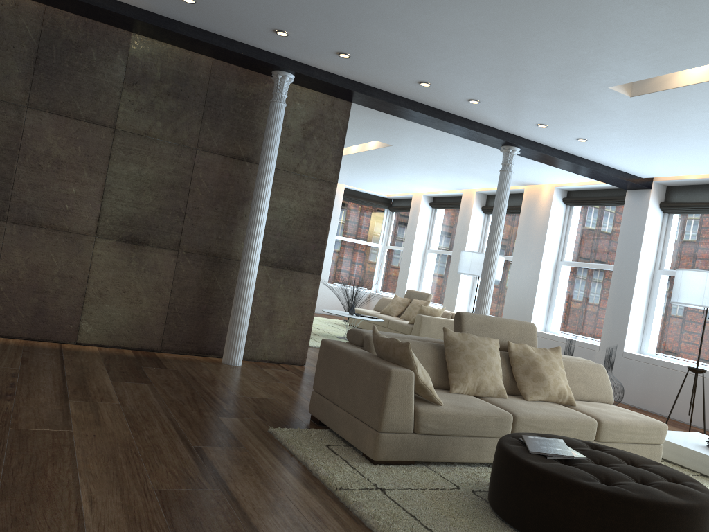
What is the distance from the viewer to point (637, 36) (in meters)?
4.14

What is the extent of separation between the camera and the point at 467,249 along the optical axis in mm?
11713

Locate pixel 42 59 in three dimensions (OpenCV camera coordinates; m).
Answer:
(-2.70, -1.79, 5.32)

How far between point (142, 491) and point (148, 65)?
4.28m

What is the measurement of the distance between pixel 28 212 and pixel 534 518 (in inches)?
187

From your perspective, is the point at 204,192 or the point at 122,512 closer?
the point at 122,512

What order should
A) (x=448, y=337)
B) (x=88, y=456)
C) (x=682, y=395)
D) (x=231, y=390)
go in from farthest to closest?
(x=682, y=395) → (x=231, y=390) → (x=448, y=337) → (x=88, y=456)

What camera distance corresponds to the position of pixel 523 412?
4.08 metres

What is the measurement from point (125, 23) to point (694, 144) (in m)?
5.64

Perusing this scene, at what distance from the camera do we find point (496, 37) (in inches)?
180

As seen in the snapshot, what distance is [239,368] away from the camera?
588cm

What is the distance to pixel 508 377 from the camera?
183 inches

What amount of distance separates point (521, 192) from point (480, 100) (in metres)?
5.07

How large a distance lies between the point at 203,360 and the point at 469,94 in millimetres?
3658

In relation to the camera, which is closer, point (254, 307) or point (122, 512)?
point (122, 512)

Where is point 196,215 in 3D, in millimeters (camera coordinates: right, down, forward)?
(-1541, -498, 6008)

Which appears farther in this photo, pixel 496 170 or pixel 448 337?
pixel 496 170

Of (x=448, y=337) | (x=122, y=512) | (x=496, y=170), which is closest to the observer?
(x=122, y=512)

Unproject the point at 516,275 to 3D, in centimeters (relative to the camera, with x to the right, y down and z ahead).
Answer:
(272, 16, 1033)

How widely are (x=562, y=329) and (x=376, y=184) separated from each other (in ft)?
16.9

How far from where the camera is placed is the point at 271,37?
540 cm

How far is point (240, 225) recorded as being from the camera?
6213 millimetres

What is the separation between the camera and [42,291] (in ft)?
17.9
